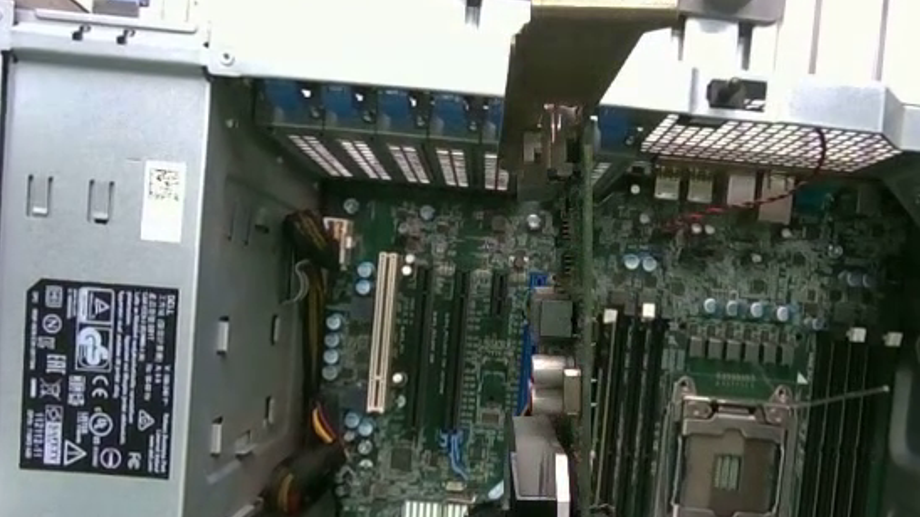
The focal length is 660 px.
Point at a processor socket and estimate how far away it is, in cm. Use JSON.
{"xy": [726, 472], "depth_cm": 37.0}
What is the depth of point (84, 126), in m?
0.214
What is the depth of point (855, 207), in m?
0.363
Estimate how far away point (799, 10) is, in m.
0.385
